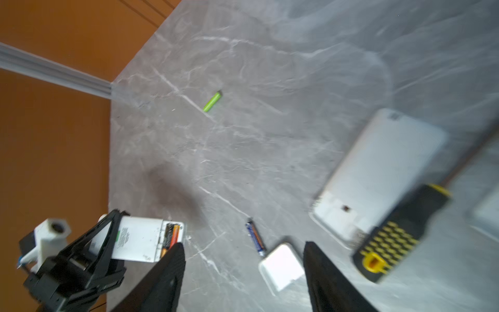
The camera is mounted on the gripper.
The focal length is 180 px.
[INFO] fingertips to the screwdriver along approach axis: 39 millimetres
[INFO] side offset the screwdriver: 130 millimetres right
